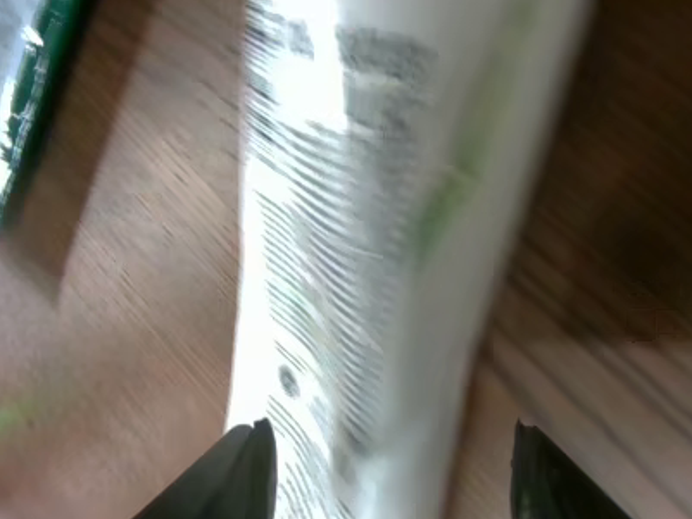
Depth of the spot at pixel 651,9 from the viewer? (in centimetres) Roughly is fine. Format: JSON
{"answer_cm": 9}
Which would the camera see as farther away: the spot at pixel 663,252 or the spot at pixel 447,421? Format: JSON
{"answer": "spot at pixel 447,421"}
Please report the distance between the lens and the spot at pixel 69,95. (in centimetres) Roughly is fine. Format: JSON
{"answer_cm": 17}
I want the one farther from the camera, the spot at pixel 87,337 or the spot at pixel 268,502. Format: JSON
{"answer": "spot at pixel 87,337"}
